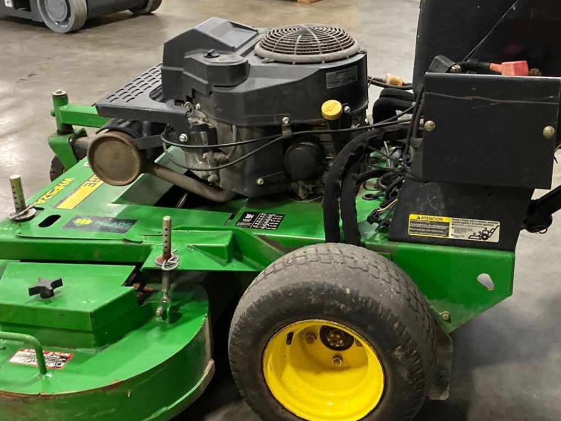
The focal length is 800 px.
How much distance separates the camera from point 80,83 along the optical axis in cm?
501

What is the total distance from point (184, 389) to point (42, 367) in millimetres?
351

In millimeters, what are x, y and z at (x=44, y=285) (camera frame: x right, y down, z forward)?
(-613, 195, 2188)

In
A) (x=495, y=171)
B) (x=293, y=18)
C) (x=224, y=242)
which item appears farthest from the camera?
(x=293, y=18)

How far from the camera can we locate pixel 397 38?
5.79 metres

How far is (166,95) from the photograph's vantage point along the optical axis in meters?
2.45

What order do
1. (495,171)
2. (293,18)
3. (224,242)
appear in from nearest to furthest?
(495,171), (224,242), (293,18)

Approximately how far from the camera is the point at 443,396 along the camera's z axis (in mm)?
2130

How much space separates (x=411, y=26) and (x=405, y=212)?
4380 mm

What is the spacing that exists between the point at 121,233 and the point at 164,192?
11.7 inches

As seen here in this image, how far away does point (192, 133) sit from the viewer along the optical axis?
2359 mm

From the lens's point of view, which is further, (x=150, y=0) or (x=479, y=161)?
(x=150, y=0)

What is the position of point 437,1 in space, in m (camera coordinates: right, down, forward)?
(0.39, -0.53, 1.99)

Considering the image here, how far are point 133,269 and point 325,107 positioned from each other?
706 millimetres

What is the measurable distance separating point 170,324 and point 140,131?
24.9 inches

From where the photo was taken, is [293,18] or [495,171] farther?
[293,18]

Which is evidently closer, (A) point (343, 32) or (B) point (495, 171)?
(B) point (495, 171)

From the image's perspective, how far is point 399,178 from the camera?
2321mm

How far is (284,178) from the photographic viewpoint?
240 centimetres

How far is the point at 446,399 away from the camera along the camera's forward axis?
7.51ft

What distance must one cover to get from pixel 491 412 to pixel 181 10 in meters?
5.39

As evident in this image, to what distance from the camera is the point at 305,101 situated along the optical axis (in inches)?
87.8

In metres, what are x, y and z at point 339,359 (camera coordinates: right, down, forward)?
(0.16, 0.40, 2.15)
